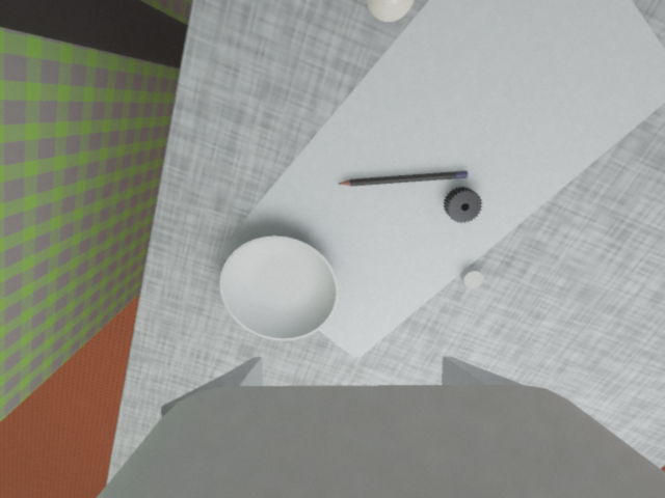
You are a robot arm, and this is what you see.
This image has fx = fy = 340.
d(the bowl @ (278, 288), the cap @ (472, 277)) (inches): 8.7
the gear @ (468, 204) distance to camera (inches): 13.7
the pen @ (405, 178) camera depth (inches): 13.7
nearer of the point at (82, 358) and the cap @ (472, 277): cap @ (472, 277)
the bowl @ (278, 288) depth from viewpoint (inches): 15.9
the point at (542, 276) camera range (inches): 15.5
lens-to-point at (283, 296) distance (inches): 16.1
